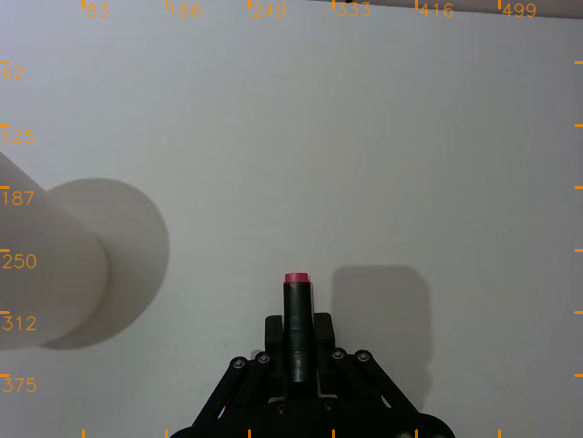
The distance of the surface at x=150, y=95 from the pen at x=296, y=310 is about 7.2in.
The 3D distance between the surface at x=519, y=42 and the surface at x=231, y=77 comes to 8.5in.
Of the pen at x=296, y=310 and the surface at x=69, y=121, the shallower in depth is the pen at x=296, y=310.
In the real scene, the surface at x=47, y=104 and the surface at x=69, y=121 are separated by 0.9in, point to point.
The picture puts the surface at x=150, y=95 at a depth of 9.6in.
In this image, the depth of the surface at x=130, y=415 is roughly 7.1in.
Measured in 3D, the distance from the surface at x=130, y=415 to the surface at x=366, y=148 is 8.0in.
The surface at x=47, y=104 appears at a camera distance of 9.5in.
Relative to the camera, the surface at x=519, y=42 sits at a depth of 10.5in.
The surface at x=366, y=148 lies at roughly 9.2in from the camera.
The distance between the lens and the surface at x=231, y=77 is 9.8in.
